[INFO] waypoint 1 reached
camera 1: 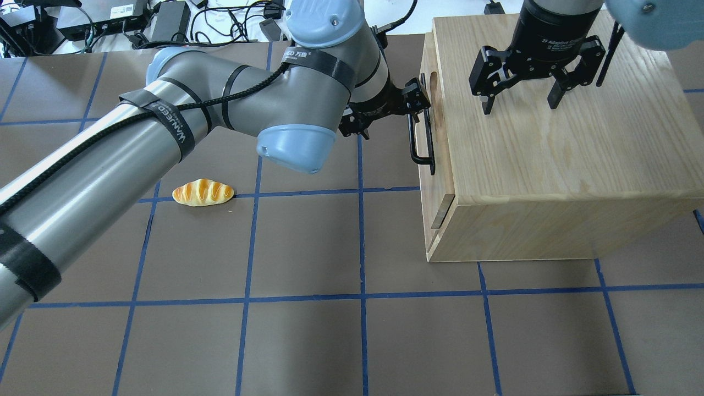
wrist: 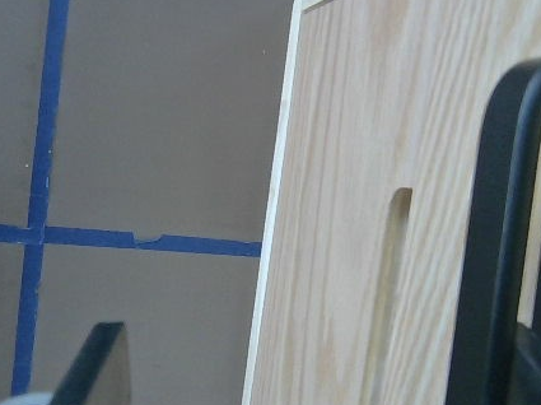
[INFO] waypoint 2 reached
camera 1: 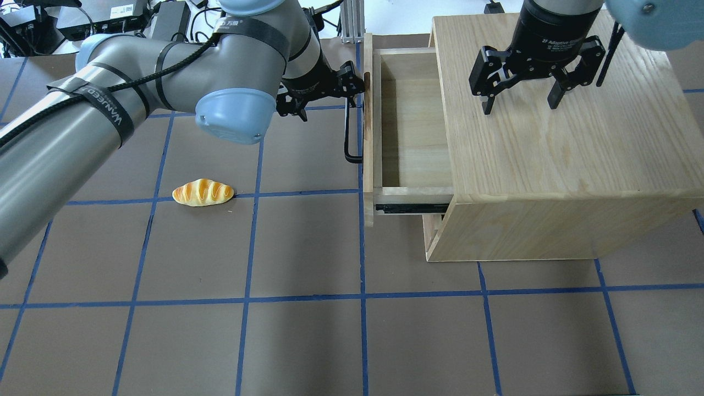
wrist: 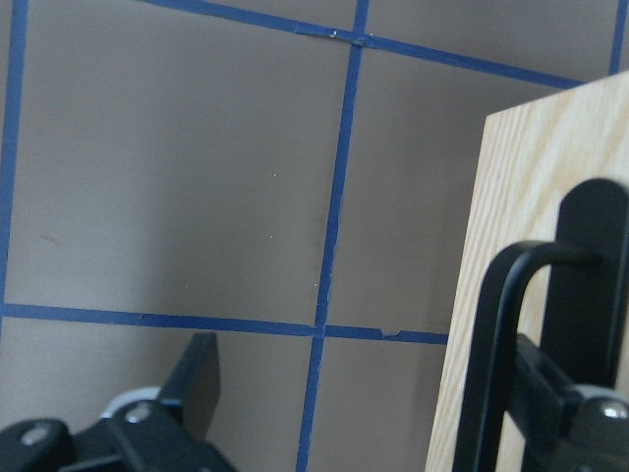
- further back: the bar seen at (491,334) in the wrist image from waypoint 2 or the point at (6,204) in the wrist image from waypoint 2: The point at (6,204) in the wrist image from waypoint 2
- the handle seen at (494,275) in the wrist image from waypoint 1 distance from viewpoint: 131 millimetres
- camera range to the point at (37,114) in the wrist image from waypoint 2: 321 millimetres
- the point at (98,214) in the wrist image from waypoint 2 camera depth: 334 millimetres
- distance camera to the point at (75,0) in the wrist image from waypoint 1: 319 millimetres
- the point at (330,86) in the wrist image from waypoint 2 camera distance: 358 millimetres
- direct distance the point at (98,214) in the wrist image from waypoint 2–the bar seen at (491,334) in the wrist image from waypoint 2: 296 millimetres
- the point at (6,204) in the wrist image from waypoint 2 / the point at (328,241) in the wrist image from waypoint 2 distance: 233 millimetres
